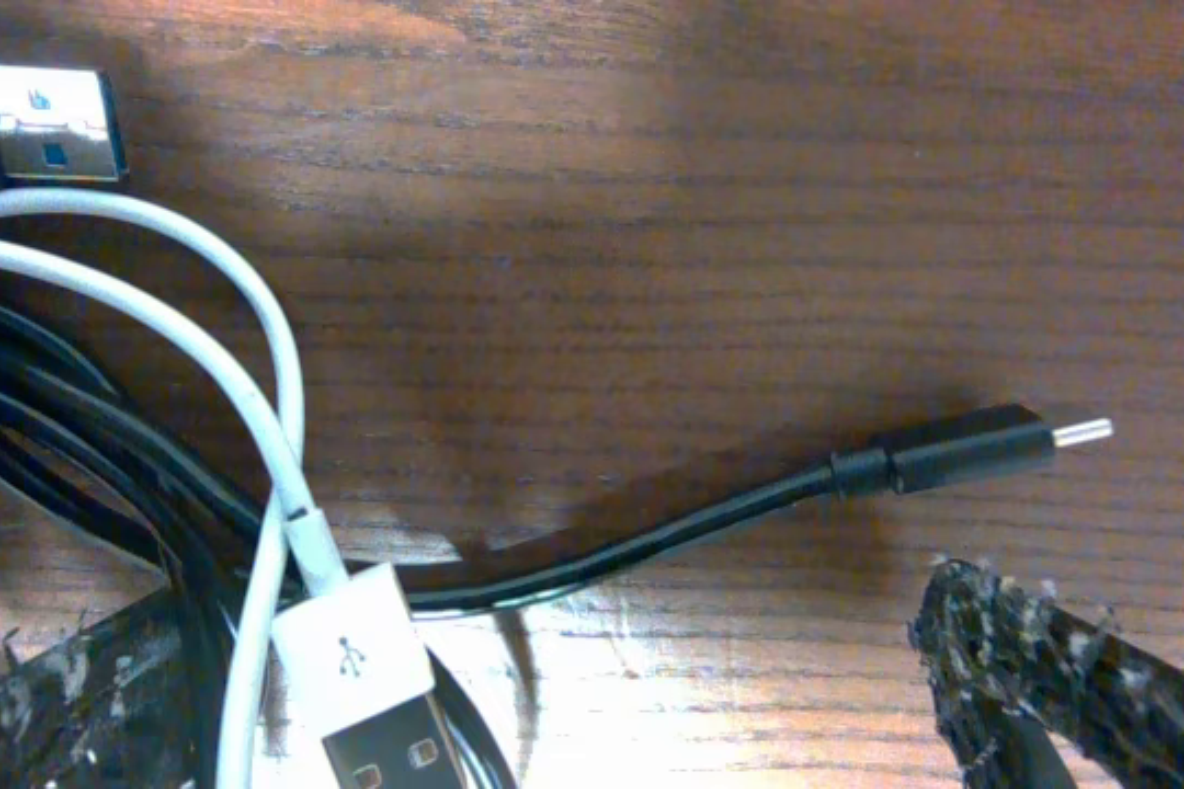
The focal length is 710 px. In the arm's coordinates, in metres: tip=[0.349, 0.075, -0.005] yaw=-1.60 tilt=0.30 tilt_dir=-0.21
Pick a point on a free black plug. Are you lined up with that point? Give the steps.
Free black plug: pixel (968, 450)
Spot straight below the gripper: (540, 632)
Offset right in the image ≈ 0.055 m
Offset up in the image ≈ 0.028 m
Image right, in the arm's axes = (cos(yaw), sin(yaw)) = (cos(-1.60), sin(-1.60)) = (-0.029, -1.000)
Image up, in the arm's axes = (-sin(yaw), cos(yaw)) = (1.000, -0.029)
Move = offset right × image right + offset up × image up = 0.055 × (-0.029, -1.000) + 0.028 × (1.000, -0.029) = (0.026, -0.056) m
Goal = tip + move = (0.349, 0.075) + (0.026, -0.056) = (0.375, 0.019) m
Length of the move = √(0.026² + (-0.056)²) = 0.062 m
Lined up (within 0.02 m)? 0.062 ≥ 0.02, so no
